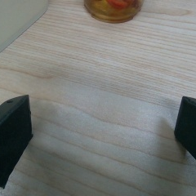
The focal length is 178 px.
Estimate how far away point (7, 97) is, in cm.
11.2
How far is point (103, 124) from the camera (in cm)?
10.4
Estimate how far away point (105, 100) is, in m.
0.111
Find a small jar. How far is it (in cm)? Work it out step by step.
Location: (113, 8)
Edges: (88, 11), (137, 11)
Apparent size = 137 - 88 = 49 px
Real size: about 3.9 cm
Distance from the camera = focal length * real size / apparent size = 178 * 3.9 / 49 = 14.2 cm
